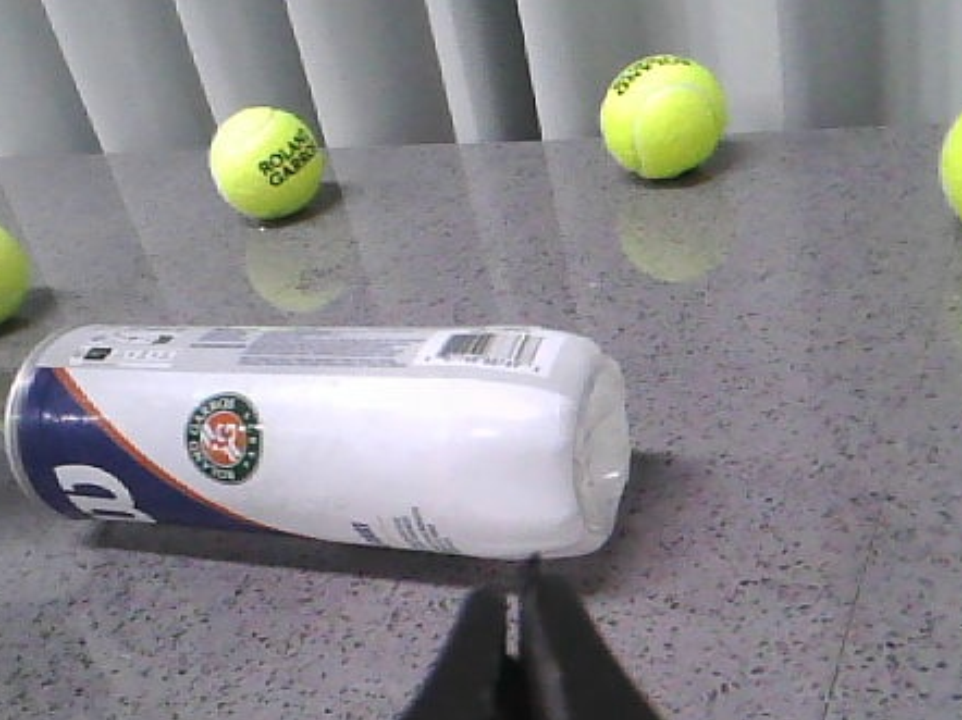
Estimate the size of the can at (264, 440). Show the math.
Actual size ≈ 21.5 cm
Edges: (7, 439), (627, 443)
Size in pixels = √((627 - 7)² + (443 - 439)²) = 620 px
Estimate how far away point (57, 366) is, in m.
0.375
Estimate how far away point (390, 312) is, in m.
0.530
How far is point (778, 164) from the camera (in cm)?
59.4
